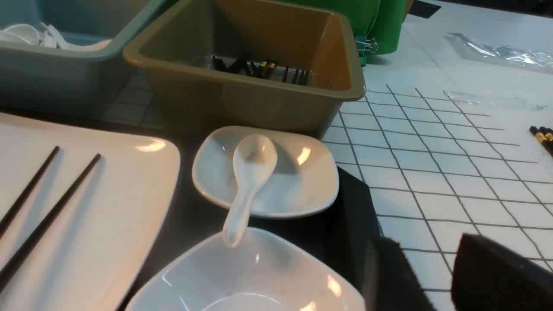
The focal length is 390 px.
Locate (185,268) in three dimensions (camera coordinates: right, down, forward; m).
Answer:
(-0.065, 0.069, 0.256)

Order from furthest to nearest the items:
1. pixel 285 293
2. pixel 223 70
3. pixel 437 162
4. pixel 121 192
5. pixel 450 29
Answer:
1. pixel 450 29
2. pixel 223 70
3. pixel 437 162
4. pixel 121 192
5. pixel 285 293

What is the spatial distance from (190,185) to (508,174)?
363mm

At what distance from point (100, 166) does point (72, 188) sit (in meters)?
0.04

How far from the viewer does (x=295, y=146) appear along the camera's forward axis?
1.267 ft

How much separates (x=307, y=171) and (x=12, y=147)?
266mm

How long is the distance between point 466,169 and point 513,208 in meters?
0.07

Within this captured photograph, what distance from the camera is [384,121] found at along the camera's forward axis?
0.53 m

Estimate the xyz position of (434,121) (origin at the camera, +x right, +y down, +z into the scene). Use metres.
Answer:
(0.209, -0.058, 0.548)

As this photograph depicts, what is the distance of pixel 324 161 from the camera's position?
369mm

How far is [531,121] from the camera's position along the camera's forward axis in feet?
1.96

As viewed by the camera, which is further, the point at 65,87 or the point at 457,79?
the point at 457,79

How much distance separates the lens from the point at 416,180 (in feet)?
1.40

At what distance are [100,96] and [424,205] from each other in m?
0.35

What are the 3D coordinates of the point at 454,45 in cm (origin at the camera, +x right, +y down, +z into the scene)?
(37.2, -25.7, 86.2)

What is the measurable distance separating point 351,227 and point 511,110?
18.02 inches

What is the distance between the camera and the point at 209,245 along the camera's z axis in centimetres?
26.7

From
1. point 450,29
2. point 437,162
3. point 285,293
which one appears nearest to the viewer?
point 285,293

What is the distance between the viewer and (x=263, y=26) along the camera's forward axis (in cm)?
59.0

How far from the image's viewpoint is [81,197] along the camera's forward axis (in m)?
0.31

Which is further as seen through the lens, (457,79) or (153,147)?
(457,79)

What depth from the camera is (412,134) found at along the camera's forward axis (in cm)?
51.0

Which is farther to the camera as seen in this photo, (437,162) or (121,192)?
(437,162)
